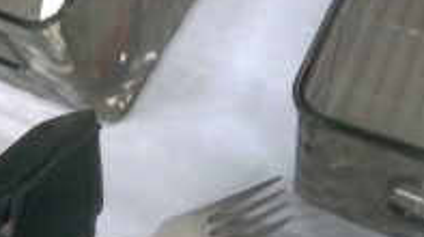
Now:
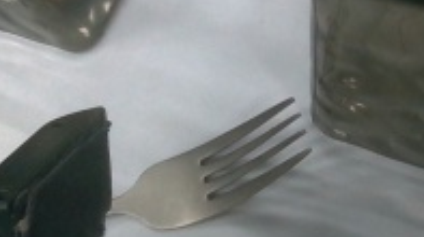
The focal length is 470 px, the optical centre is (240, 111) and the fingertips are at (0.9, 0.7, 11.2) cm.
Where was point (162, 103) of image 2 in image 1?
[177, 168]
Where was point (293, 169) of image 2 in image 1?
[280, 228]
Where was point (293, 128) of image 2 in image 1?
[280, 198]
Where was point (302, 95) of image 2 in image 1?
[288, 171]
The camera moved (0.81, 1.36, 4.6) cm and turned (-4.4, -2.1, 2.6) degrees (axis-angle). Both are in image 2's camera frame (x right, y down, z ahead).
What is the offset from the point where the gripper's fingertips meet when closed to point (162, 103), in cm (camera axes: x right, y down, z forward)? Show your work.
Match in image 1: (177, 168)
Lens distortion: small
Without the rotation = (177, 168) rotated by (4.4, 2.1, -2.6) degrees = (197, 134)
Parallax in x = 197 − 162 = 35 px
Pixels from centre = 197 − 240 = -43 px
Depth = (focal length × move right − pixels from centre × move ahead) / parallax = (470 × 0.81 − (-43) × 4.6) / 35 = (380.7 − (-197.8)) / 35 = 578.5 / 35 = 16.5 cm
Right of the camera = (x − centre x) × depth / focal length = (162 − 240) × 16.5 / 470 = -2.7 cm
Down from the camera = (y − centre y) × depth / focal length = (103 − 111) × 16.5 / 470 = -0.3 cm
From the fingertips = (right, down, depth) − fingertips = (-2.7, -0.3, 16.5) − (0.9, 0.7, 11.2) = (-3.6, -1.0, 5.3) cm
If I closed now, would that point be between the fingertips? no
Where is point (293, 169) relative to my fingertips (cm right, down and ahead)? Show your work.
Match in image 1: (280, 228)
Lens distortion: small, but there's too little parallax to triangulate reliably
Estimated depth ≈ 14.9 cm
Right of the camera = (x − centre x) × depth / focal length = (293 − 240) × 14.9 / 470 = 1.7 cm
Down from the camera = (y − centre y) × depth / focal length = (169 − 111) × 14.9 / 470 = 1.8 cm
From the fingertips = (right, down, depth) − fingertips = (1.7, 1.8, 14.9) − (0.9, 0.7, 11.2) = (0.8, 1.1, 3.7) cm
If I closed now, would that point be between the fingertips? no
